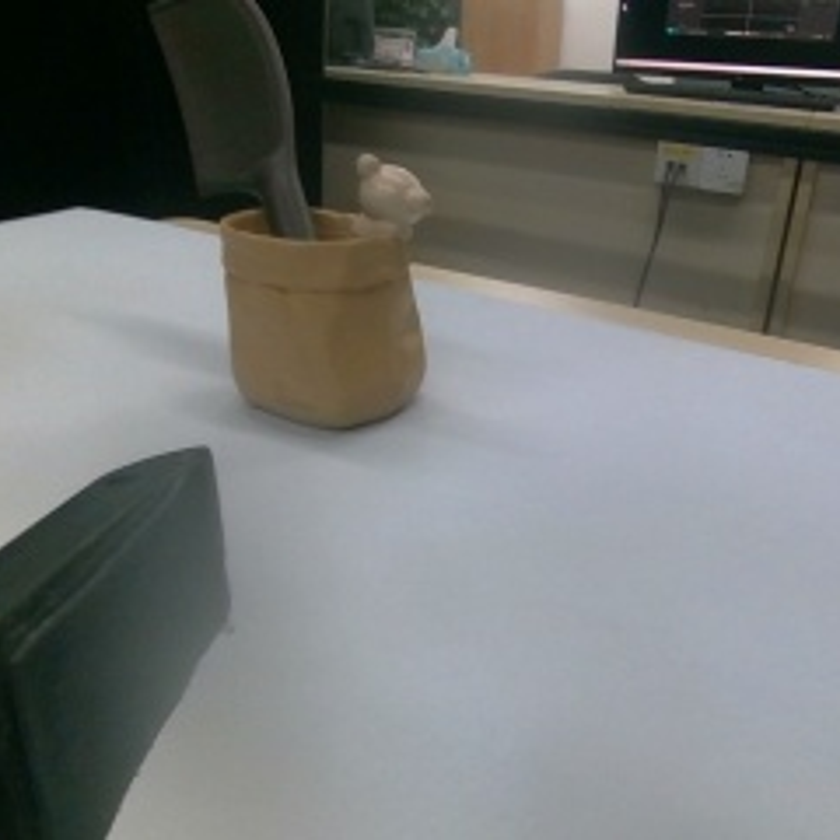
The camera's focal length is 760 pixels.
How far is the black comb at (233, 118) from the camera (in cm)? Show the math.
Real size ≈ 5.1 cm
Endpoints: (186, 132), (293, 102)
Apparent size = √((293 − 186)² + (132 − 102)²) = 111 px
Depth = focal length × real size / apparent size = 760 × 5.1 / 111 = 34.9 cm
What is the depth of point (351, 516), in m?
0.262
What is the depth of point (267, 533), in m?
0.250
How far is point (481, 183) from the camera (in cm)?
169.2
